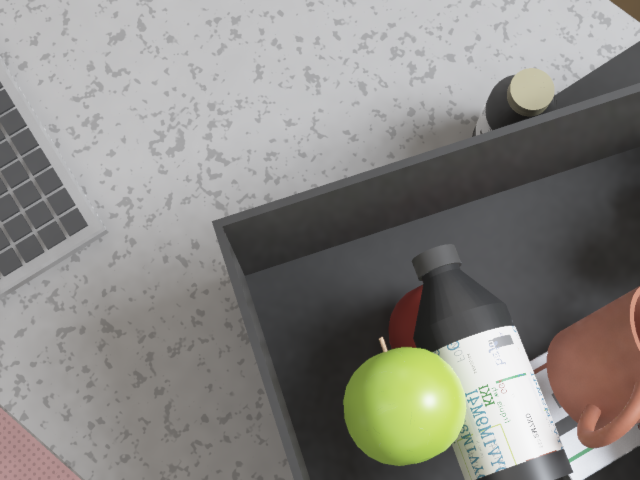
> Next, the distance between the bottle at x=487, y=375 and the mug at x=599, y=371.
around 2.6 in
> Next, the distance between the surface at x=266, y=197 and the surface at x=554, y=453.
around 11.9 in
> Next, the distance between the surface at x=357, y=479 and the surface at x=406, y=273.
around 6.2 in
